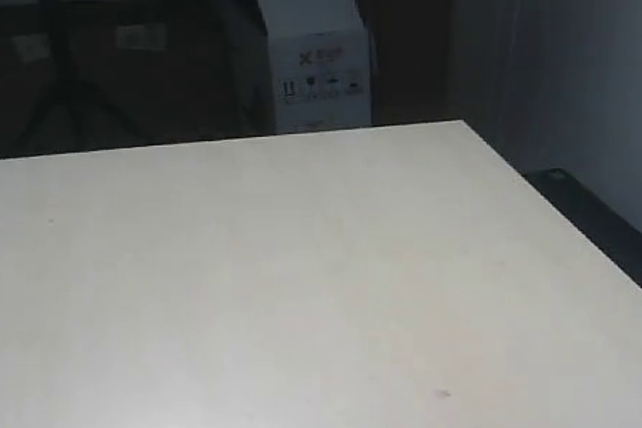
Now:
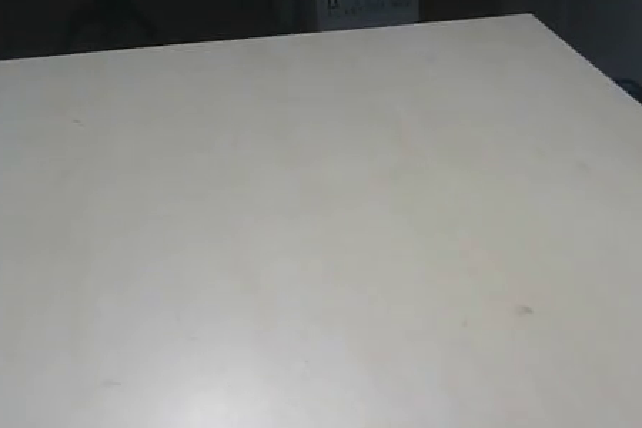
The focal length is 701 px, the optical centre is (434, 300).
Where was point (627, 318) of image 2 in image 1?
[529, 400]
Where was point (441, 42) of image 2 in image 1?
[383, 147]
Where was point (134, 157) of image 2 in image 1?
[104, 256]
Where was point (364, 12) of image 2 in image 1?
[319, 100]
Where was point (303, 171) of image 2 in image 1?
[256, 269]
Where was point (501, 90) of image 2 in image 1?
[434, 193]
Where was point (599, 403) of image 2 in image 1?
out of view
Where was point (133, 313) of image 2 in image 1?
[102, 400]
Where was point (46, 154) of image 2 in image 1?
[23, 253]
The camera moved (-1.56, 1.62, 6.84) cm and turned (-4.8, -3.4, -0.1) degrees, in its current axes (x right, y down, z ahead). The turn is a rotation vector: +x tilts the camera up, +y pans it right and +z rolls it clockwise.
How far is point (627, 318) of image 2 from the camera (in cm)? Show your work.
Same point in image 1: (529, 400)
Lens distortion: small
With the camera's turn undone = (529, 400) rotated by (4.8, 3.4, 0.1) degrees = (571, 342)
Disparity in x = 571 − 627 = -56 px
Pixels from centre = 571 − 434 = 137 px
Depth = (focal length × move right − pixels from centre × move ahead) / disparity = (701 × (-1.56) − 137 × 6.84) / (-56) = (-1093.56 − 937.08) / (-56) = -2030.64 / (-56) = 36.3 cm
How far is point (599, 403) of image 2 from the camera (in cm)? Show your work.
Same point in image 1: out of view, so can't triangulate
Estimated depth ≈ 32.4 cm
